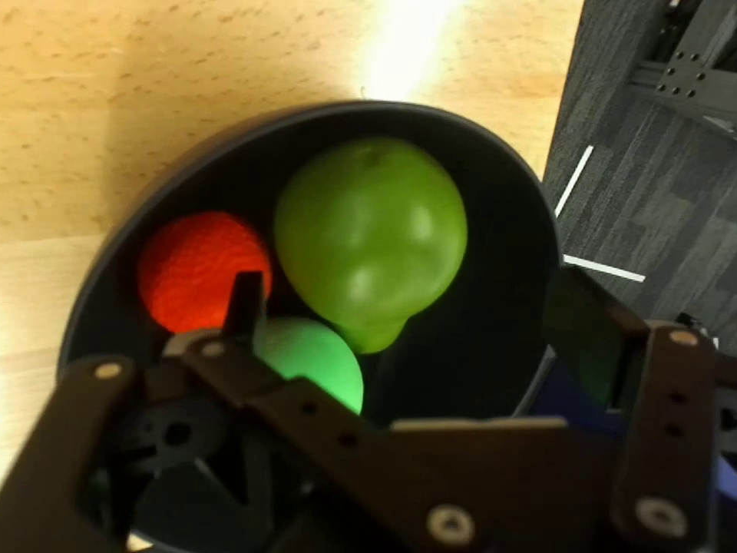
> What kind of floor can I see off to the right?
It's a dark grey floor that looks carpeted, with a couple of white lines on it.
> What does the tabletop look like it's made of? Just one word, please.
Wood
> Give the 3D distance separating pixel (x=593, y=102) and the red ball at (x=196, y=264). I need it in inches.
50.1 inches
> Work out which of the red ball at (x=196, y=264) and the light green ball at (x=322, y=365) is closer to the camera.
the red ball
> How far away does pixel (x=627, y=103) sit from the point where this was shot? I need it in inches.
51.3 inches
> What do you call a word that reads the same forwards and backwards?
A palindrome
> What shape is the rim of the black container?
The rim of the black container is round.
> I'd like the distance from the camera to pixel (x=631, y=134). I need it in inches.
52.8 inches
